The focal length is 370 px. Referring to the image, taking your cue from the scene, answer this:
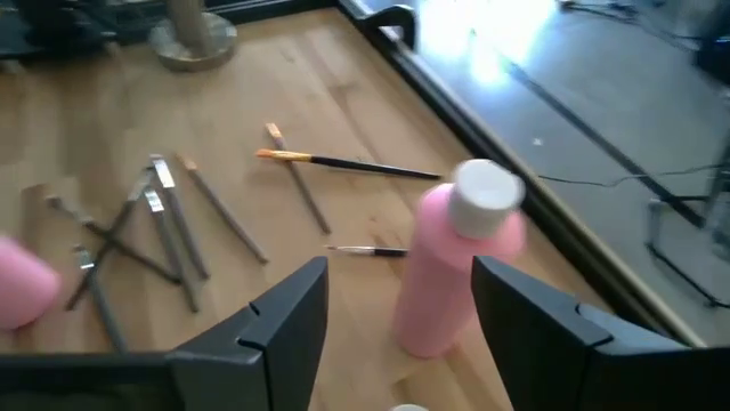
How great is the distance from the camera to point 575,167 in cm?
157.8

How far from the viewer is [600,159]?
1.614 metres

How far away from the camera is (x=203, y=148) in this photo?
37.5cm

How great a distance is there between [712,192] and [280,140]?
1616 mm

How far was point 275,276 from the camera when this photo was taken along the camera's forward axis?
0.294 m

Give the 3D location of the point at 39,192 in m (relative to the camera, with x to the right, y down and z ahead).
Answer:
(-0.302, -0.012, 0.331)

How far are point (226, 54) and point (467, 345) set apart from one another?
1.423 ft

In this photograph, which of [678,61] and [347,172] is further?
[678,61]

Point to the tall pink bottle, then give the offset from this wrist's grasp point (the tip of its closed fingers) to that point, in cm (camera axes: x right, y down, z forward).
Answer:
(453, 272), offset (2.4, 1.0, 5.0)

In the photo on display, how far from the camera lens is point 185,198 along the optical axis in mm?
336

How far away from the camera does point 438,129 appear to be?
16.13 inches

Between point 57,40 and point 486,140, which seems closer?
point 486,140

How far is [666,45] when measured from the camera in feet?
7.379

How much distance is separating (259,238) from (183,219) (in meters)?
0.071

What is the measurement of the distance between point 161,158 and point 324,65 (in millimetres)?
227

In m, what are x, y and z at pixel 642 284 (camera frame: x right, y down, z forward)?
(0.213, 0.063, 0.289)

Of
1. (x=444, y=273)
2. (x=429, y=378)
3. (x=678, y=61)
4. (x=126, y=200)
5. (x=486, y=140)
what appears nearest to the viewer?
(x=444, y=273)

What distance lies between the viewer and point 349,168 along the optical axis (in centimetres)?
36.5
